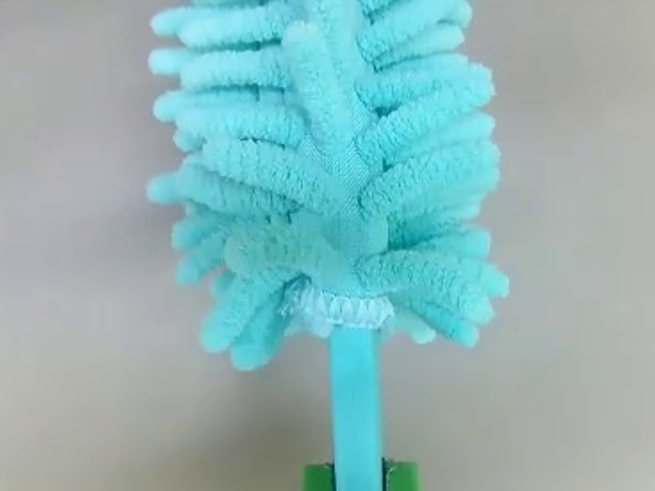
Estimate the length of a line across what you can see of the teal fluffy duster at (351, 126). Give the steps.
Physical span ≈ 6.7 cm
Edge pixels: (176, 139), (491, 117)
Apparent span = √((491 - 176)² + (139 - 117)²) = 316 px
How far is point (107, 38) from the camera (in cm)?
19.8
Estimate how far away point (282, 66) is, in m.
0.116
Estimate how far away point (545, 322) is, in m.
0.237
